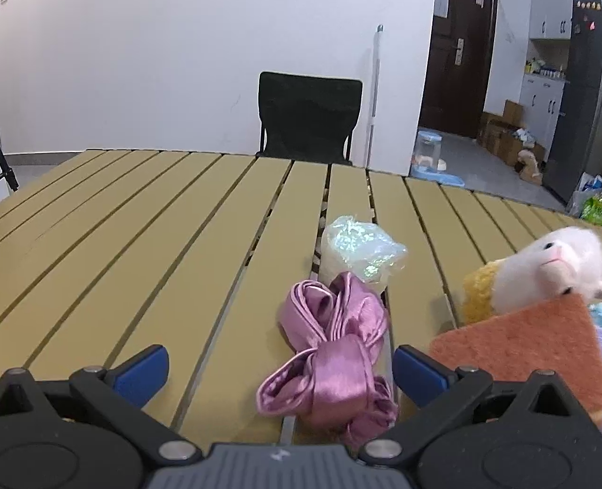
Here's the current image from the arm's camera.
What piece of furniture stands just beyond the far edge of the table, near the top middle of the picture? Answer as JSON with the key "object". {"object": "black chair"}
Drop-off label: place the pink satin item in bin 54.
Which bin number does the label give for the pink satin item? The label gives bin 54.
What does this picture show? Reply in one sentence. A robot gripper with blue finger pads reaches toward a bunched pink satin cloth on a tan slatted table, with a crumpled translucent wrapper, a plush toy and a reddish-orange slab nearby and a room behind.
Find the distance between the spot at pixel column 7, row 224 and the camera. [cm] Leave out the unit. 32.6
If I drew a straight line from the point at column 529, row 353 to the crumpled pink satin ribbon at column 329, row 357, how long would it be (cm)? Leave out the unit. 10.2
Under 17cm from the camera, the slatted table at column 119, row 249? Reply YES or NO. NO.
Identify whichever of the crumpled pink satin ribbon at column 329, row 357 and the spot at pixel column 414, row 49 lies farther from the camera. spot at pixel column 414, row 49
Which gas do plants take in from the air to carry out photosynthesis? Plants take in carbon dioxide for photosynthesis.
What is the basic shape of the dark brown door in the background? The door is a tall rectangle.
